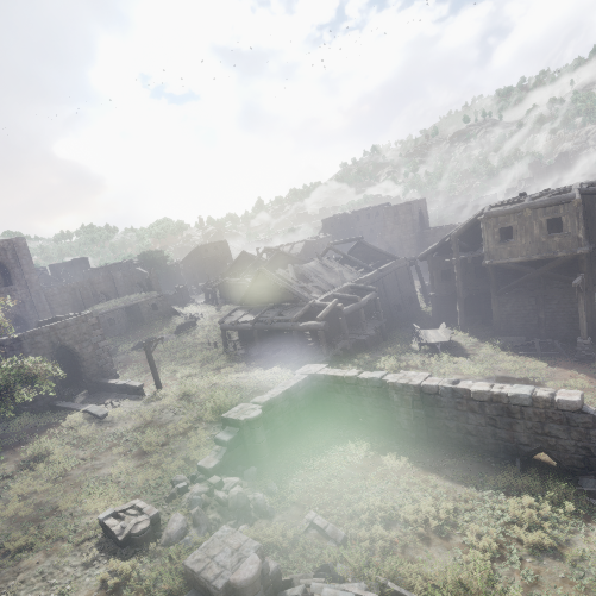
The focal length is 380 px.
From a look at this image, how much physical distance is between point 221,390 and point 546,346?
2008 cm

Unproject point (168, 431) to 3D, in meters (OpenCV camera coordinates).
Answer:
(-6.33, 6.51, 17.73)

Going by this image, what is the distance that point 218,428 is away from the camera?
58.5 ft

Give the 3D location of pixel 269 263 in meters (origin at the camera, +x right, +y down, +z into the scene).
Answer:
(-3.59, -4.04, 46.16)

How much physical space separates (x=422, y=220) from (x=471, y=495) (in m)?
52.9

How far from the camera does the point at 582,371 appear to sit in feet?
65.7

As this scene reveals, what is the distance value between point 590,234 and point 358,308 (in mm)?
14119

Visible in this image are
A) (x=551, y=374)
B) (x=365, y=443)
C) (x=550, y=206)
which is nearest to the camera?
(x=365, y=443)

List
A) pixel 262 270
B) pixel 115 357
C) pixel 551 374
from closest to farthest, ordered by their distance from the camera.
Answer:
pixel 551 374 < pixel 262 270 < pixel 115 357

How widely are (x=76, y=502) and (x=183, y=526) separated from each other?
4.69 meters

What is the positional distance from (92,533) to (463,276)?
28.8 metres

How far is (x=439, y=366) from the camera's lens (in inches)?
920

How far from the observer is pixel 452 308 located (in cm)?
3377

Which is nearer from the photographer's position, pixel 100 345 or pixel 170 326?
pixel 100 345

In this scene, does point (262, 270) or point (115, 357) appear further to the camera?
point (115, 357)

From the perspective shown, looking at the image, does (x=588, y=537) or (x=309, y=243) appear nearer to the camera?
(x=588, y=537)

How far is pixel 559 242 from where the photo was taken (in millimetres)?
23010

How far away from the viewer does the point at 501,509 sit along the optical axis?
36.4 feet

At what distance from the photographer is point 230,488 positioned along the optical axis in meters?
12.3

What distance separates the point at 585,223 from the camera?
2397 centimetres

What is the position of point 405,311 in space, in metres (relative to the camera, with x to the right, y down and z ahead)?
(10.07, 1.37, 37.18)

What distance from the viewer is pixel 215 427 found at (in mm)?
17950

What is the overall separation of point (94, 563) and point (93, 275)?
7255 cm
